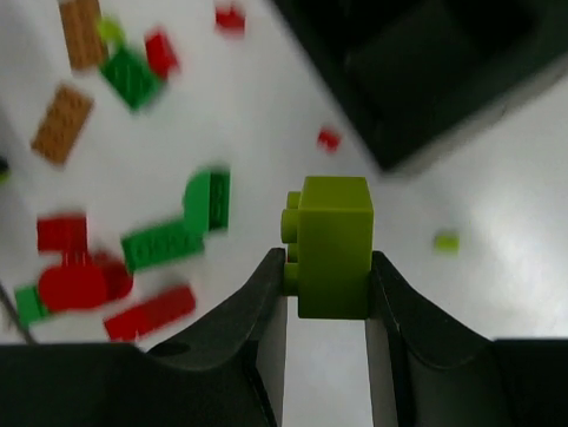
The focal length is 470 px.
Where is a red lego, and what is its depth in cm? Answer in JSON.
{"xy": [171, 304], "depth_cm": 33.1}
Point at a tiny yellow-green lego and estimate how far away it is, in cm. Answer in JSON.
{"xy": [329, 218], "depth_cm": 12.2}
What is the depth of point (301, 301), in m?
0.128
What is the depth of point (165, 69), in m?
0.356
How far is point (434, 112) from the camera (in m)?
0.191
